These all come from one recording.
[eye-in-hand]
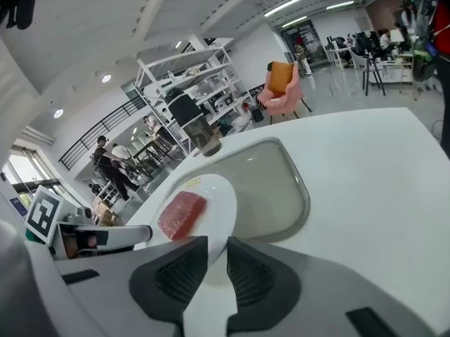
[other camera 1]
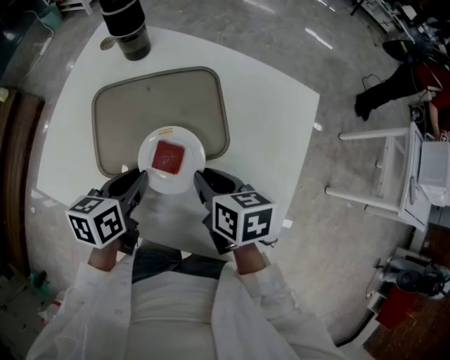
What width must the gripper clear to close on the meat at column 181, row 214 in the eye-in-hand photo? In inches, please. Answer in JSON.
{"value_in": 2}

